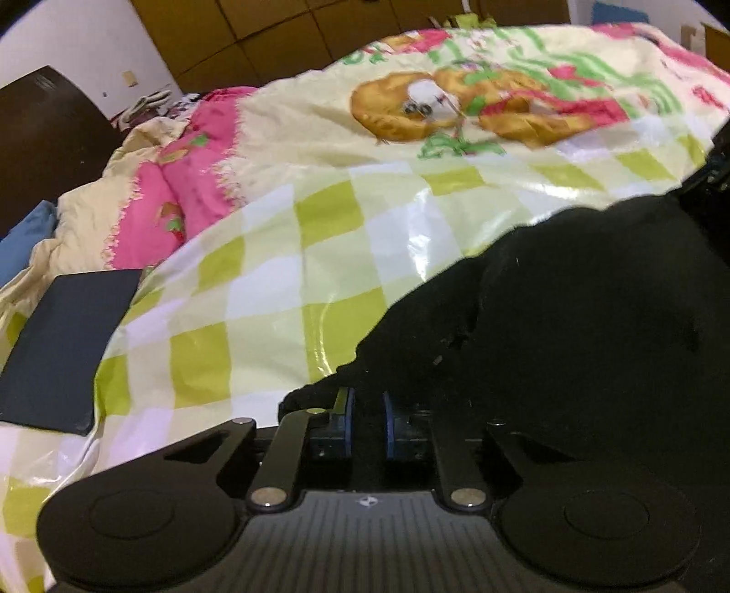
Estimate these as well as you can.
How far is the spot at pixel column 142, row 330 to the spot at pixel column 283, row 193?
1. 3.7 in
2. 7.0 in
2

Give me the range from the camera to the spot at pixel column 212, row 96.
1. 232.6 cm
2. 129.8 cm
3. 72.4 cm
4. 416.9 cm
3

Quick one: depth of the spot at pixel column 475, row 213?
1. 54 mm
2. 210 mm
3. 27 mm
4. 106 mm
2

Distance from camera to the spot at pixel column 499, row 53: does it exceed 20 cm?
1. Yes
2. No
1

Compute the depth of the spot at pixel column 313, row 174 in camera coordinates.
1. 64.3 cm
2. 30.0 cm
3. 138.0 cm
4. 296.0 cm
2

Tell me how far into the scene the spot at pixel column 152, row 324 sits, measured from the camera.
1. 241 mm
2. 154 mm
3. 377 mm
1

